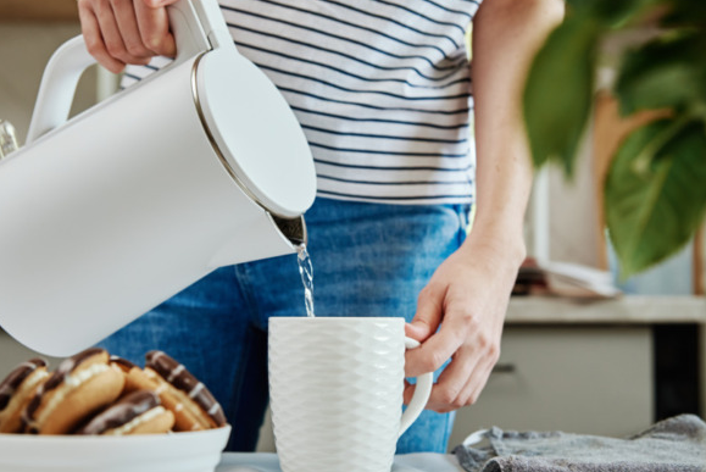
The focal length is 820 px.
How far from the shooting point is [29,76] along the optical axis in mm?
2092

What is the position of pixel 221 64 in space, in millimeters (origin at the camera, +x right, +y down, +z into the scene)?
(-91, -118, 563)

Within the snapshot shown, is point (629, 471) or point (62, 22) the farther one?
point (62, 22)

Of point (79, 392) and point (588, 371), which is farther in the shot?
point (588, 371)

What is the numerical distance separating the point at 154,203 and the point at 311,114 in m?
0.33

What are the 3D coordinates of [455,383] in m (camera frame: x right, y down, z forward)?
(0.08, 0.12, 0.67)

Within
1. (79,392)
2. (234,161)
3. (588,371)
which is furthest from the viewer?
(588,371)

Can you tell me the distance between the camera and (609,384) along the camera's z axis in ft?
5.17

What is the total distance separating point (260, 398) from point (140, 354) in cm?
15

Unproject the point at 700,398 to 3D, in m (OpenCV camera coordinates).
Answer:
(0.70, 0.33, 1.67)

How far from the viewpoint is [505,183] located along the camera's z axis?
2.56ft

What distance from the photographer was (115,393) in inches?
15.4

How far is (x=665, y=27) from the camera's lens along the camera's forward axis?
0.85 ft

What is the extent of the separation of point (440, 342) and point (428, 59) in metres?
0.35

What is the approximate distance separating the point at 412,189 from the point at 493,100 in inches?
4.8

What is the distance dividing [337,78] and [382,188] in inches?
4.7

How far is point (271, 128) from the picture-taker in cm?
59

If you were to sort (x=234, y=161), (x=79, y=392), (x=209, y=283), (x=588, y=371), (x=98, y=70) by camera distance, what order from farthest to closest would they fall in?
(x=98, y=70), (x=588, y=371), (x=209, y=283), (x=234, y=161), (x=79, y=392)

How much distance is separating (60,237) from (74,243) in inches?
0.5

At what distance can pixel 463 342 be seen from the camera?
26.0 inches

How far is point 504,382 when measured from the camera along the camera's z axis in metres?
1.56

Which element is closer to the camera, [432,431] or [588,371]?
[432,431]

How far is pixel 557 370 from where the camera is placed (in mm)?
1579
